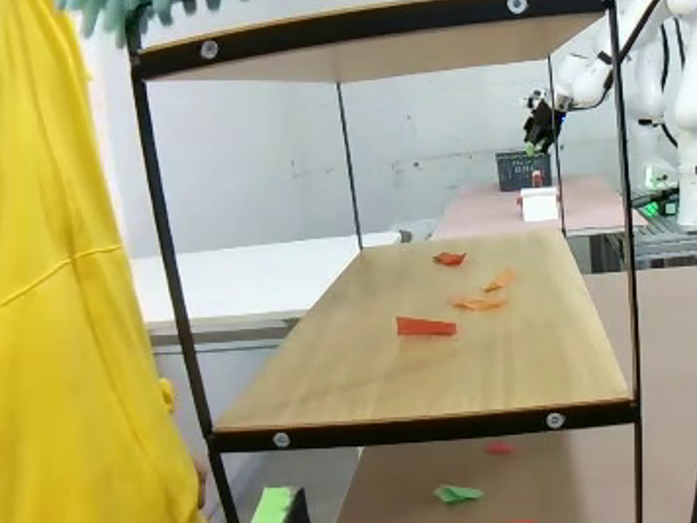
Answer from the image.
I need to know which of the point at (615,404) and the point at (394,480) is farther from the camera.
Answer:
The point at (394,480).
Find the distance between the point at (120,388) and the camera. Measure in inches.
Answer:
22.8 inches.
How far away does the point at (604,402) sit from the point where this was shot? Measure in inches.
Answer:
11.5 inches.
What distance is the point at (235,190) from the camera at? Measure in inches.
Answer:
112.5 inches.
